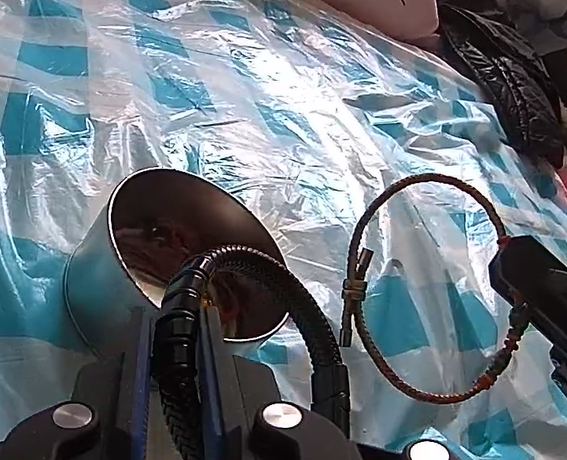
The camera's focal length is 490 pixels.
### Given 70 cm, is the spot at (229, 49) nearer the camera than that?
Yes

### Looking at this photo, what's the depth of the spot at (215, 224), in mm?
259 mm

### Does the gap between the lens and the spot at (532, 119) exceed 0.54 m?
Yes

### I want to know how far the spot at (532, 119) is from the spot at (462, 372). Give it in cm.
79.9 cm

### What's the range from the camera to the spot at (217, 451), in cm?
7.6 cm

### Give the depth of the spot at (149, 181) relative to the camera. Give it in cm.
23.0 cm

